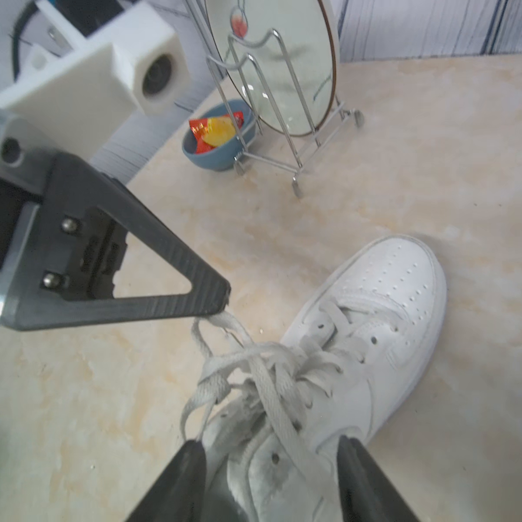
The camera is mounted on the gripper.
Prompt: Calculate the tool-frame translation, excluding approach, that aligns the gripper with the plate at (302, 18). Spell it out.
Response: Two centimetres right, then sixteen centimetres up.

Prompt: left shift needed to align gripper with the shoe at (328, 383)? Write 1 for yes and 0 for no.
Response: 0

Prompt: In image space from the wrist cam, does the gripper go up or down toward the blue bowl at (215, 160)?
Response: Up.

